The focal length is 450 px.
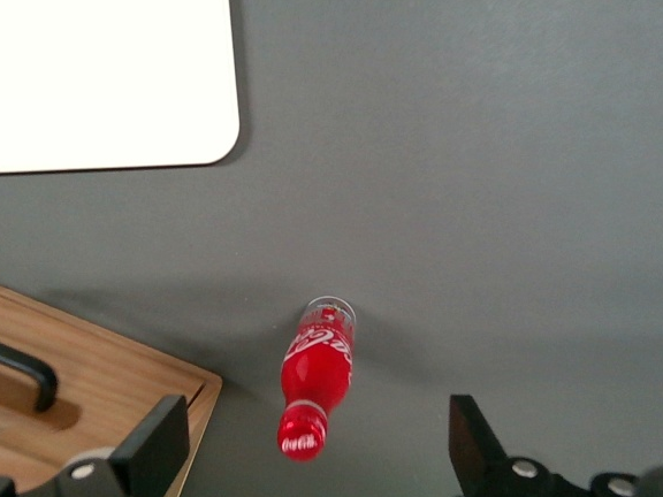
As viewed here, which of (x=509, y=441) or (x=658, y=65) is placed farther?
(x=509, y=441)

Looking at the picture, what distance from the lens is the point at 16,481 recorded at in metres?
0.261

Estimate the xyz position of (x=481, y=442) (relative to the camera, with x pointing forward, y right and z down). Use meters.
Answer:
(0.107, 0.037, 0.047)

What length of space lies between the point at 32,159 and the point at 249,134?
201mm

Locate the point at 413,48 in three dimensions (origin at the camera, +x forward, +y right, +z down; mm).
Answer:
(373, 70, -169)

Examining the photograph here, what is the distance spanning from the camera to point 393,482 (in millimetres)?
461

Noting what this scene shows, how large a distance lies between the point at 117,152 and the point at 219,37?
0.136m

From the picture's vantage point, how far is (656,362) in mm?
420

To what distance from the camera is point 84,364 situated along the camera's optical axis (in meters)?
0.373

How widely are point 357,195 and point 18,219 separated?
12.57 inches

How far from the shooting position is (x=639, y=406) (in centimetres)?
43.1

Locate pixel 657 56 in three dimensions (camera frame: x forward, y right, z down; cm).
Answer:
(36.4, 27.4, -16.1)

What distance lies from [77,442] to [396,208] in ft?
0.992

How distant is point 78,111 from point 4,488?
1.255ft

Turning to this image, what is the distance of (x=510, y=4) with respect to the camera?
0.362 metres

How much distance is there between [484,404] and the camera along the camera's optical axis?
0.438 meters

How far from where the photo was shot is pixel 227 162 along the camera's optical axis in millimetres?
401

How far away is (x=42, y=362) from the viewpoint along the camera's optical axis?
309 mm

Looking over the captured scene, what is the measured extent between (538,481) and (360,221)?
0.326 meters

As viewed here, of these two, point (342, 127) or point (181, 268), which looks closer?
point (342, 127)
